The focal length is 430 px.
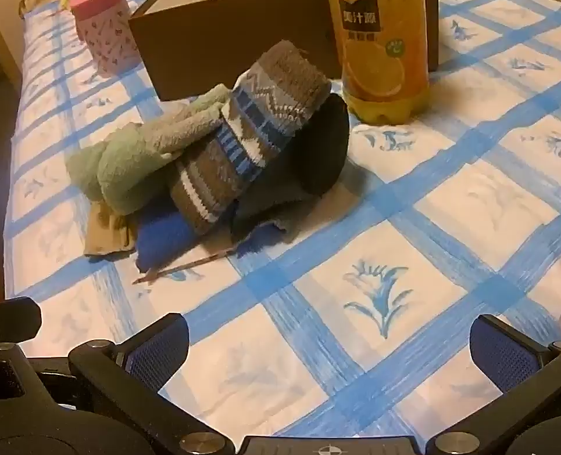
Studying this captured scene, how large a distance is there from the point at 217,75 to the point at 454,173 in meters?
0.291

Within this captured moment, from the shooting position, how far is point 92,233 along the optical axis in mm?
365

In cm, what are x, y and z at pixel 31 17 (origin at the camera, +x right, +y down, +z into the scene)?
(-86.2, -69.0, 116.8)

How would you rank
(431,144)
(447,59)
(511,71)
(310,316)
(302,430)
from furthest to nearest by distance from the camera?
(447,59), (511,71), (431,144), (310,316), (302,430)

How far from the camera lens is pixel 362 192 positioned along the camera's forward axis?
343 millimetres

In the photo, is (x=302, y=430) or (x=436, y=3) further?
(x=436, y=3)

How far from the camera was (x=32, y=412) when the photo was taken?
5.7 cm

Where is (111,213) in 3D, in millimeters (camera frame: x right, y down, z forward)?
(-148, -11, 359)

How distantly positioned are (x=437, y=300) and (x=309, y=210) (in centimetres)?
12.6

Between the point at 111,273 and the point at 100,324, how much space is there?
0.049m

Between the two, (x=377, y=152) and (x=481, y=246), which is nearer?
(x=481, y=246)

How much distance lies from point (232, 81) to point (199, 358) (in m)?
0.327

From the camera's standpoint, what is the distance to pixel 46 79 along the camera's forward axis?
0.695m

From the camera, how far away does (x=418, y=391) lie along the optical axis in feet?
0.746

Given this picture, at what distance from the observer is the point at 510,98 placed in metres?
0.383

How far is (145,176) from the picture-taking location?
12.69 inches

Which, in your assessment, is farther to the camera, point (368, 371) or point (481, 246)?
point (481, 246)

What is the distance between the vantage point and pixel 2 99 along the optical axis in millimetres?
2160

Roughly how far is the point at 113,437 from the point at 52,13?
1.419m

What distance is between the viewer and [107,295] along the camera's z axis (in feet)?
1.087

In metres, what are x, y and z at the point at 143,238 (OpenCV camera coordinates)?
(-0.107, 0.009, 0.327)

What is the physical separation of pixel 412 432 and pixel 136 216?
0.872 feet

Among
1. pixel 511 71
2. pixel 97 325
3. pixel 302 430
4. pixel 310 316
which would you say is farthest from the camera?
pixel 511 71
